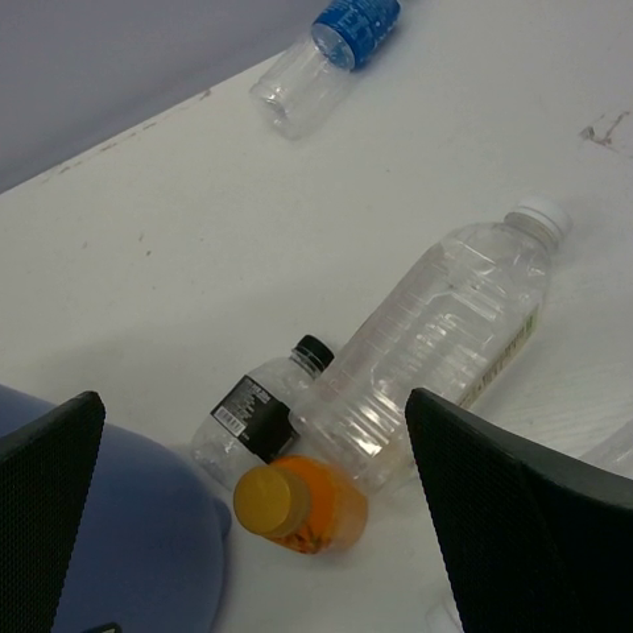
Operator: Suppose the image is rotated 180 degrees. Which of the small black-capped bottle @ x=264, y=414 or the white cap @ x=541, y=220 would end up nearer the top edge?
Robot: the small black-capped bottle
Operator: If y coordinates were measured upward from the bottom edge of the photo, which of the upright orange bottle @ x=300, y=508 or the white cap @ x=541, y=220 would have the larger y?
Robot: the white cap
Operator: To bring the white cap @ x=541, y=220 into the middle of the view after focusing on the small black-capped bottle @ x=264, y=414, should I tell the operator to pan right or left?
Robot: right
